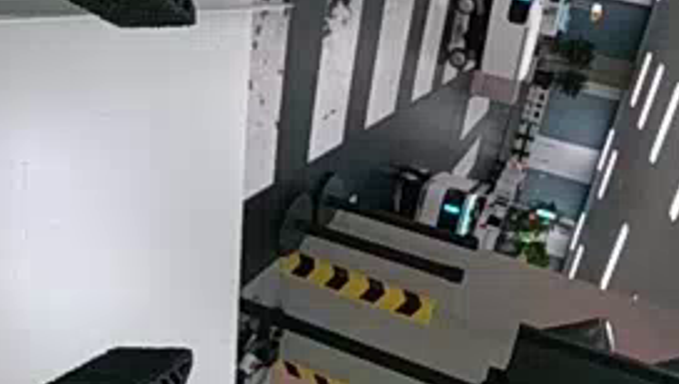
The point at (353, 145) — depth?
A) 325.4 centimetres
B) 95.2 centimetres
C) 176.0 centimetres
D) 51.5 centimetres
A
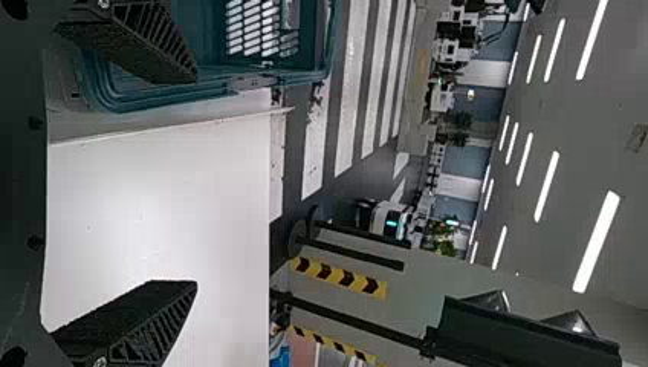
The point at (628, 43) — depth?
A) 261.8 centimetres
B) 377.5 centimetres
B
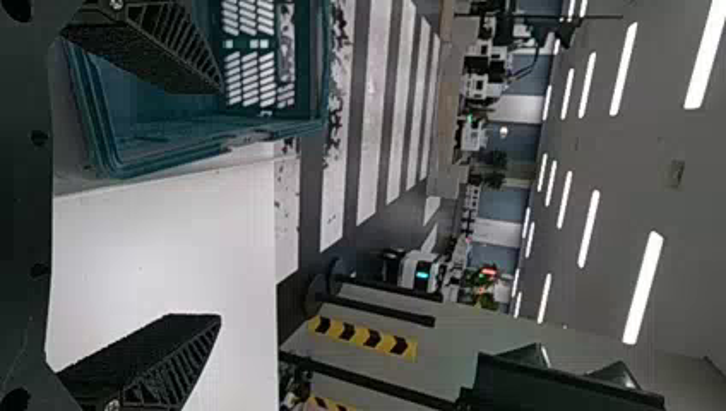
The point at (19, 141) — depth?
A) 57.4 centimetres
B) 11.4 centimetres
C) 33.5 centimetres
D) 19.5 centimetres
B
